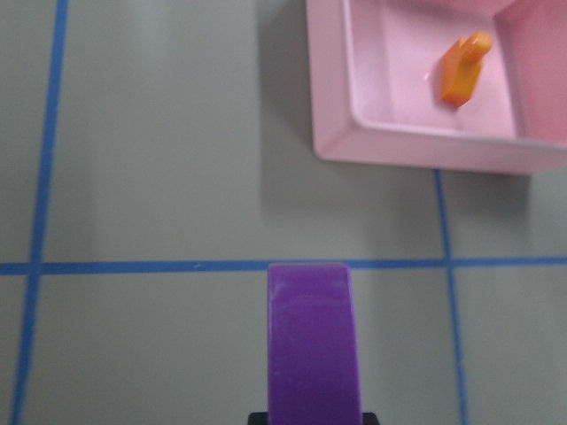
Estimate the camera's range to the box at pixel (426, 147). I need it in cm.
39.3 centimeters

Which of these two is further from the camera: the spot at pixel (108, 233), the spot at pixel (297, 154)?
the spot at pixel (297, 154)

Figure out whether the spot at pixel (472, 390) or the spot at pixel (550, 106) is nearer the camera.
the spot at pixel (472, 390)

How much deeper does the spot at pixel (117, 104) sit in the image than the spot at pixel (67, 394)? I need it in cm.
6.1 centimeters

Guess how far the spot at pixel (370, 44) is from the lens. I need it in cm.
48.2 centimeters

